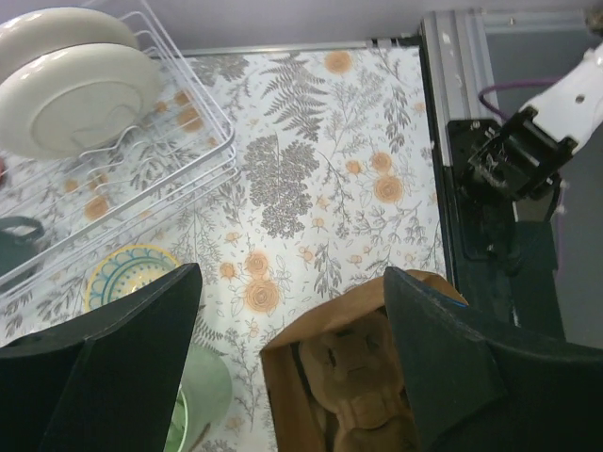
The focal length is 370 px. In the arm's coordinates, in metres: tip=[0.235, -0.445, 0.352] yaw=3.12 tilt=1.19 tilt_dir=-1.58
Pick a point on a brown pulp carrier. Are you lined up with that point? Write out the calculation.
Brown pulp carrier: pixel (350, 376)
Where the gripper would land if it went straight down: (307, 324)
Error right in the picture ≈ 0.048 m
Error up in the picture ≈ -0.058 m
Picture right, in the arm's axes = (cos(yaw), sin(yaw)) = (cos(3.12), sin(3.12)) = (-1.000, 0.022)
Picture up, in the arm's axes = (-sin(yaw), cos(yaw)) = (-0.022, -1.000)
Move = error right × picture right + error up × picture up = 0.048 × (-1.000, 0.022) + (-0.058) × (-0.022, -1.000) = (-0.047, 0.059) m
New position = tip + move = (0.235, -0.445) + (-0.047, 0.059) = (0.188, -0.386) m
Distance to move = √((-0.047)² + 0.059²) = 0.075 m
Lined up (within 0.02 m)? 0.075 ≥ 0.02, so no
